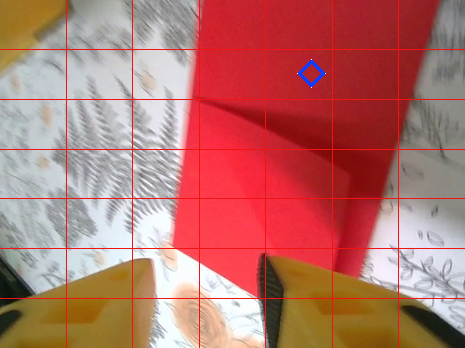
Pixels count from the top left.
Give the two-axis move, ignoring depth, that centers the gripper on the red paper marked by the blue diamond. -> right 0.041 m; up 0.044 m
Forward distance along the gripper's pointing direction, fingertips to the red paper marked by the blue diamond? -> 0.057 m
